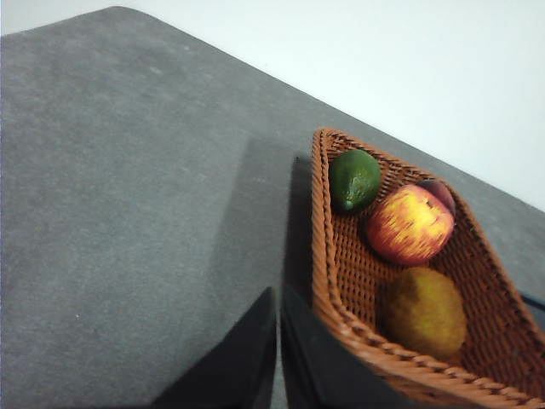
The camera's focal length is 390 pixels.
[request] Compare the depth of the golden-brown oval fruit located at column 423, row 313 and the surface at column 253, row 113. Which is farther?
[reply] The surface at column 253, row 113.
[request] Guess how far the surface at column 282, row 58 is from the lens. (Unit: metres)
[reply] 0.68 metres.
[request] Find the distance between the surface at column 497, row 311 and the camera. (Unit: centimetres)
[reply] 33 centimetres.
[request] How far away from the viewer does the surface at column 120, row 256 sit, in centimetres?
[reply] 26 centimetres.
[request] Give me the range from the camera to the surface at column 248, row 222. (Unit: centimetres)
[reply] 34 centimetres.
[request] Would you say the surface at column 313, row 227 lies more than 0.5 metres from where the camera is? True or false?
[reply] False.
